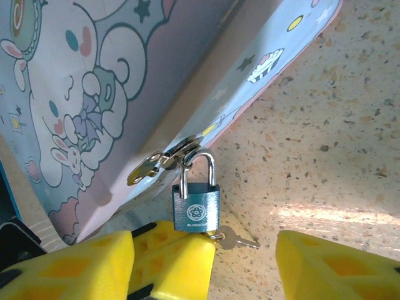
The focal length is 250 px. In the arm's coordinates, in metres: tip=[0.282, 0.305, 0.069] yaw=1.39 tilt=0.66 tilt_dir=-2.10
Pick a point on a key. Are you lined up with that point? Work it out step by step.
Key: pixel (235, 241)
Going straight down, the gripper lands at: (263, 191)
Error right in the image: about -0.017 m
Error up in the image: about -0.040 m
Image right, in the arm's axes = (cos(yaw), sin(yaw)) = (cos(1.39), sin(1.39)) = (0.180, 0.984)
Image up, in the arm's axes = (-sin(yaw), cos(yaw)) = (-0.984, 0.180)
Move = error right * image right + error up * image up = -0.017 * (0.180, 0.984) + (-0.040) * (-0.984, 0.180) = (0.036, -0.024) m
Goal = tip + move = (0.282, 0.305) + (0.036, -0.024) = (0.318, 0.281) m
Length of the move = sqrt(0.036^2 + (-0.024)^2) = 0.043 m
Lined up (within 0.02 m)? 0.043 >= 0.02, so no
